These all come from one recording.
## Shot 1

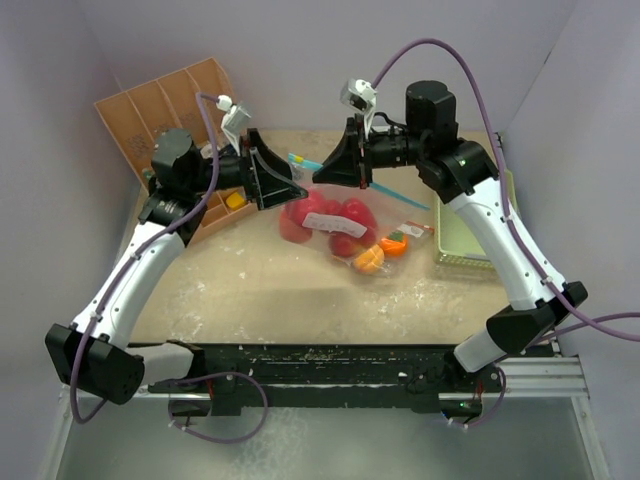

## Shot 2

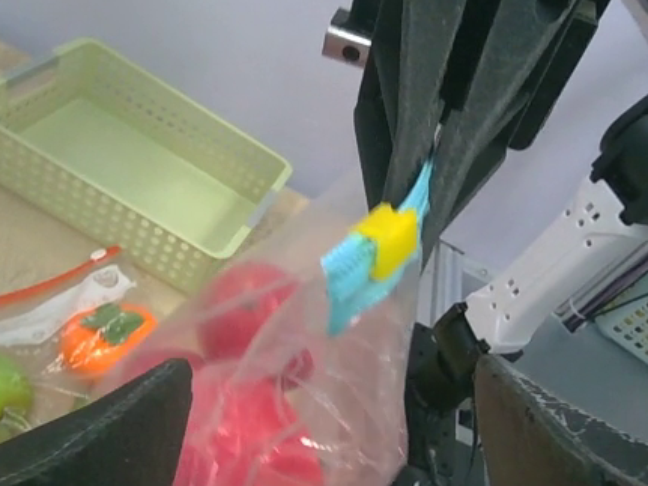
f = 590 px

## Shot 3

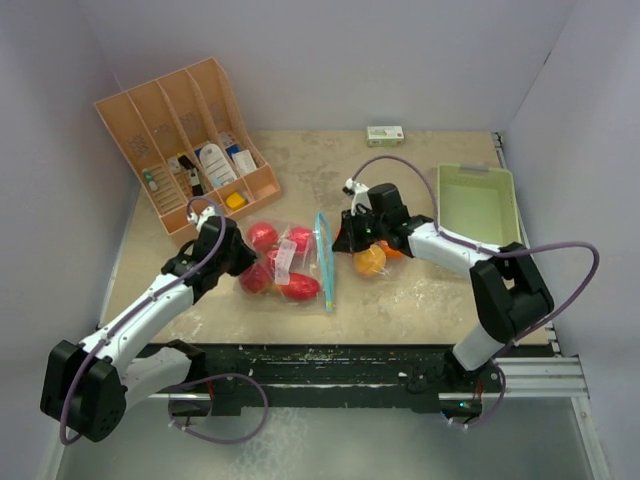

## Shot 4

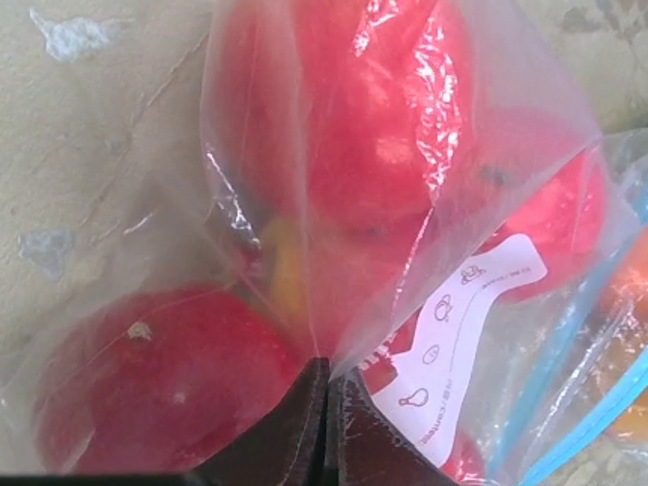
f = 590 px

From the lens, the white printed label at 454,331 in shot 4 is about 18.3 centimeters away.
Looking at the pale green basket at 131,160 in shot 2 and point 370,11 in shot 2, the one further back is the pale green basket at 131,160 in shot 2.
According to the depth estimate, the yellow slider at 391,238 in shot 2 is 12.2 centimeters from the camera.
